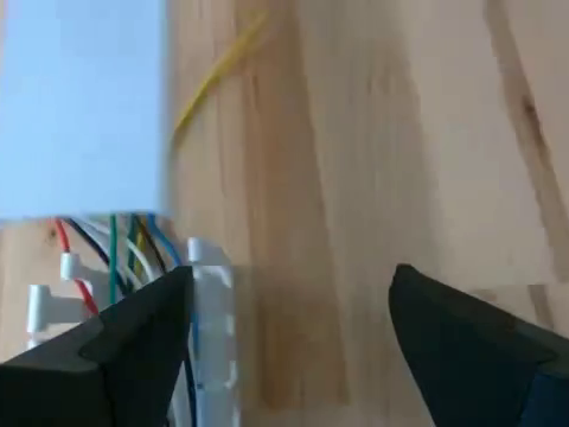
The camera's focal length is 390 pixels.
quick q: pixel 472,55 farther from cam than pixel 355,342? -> Yes.
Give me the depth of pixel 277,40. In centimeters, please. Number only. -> 18.3
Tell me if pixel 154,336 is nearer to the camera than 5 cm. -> No.
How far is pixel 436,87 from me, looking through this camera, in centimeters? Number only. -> 17.5
